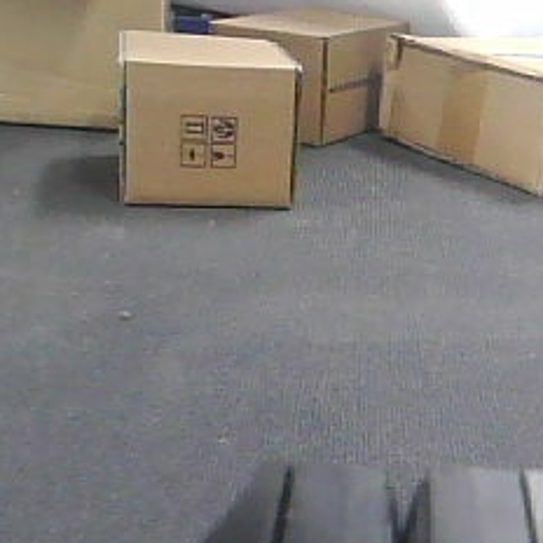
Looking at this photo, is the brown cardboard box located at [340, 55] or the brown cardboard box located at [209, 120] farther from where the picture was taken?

Between the brown cardboard box located at [340, 55] and the brown cardboard box located at [209, 120], the more distant from the lens is the brown cardboard box located at [340, 55].

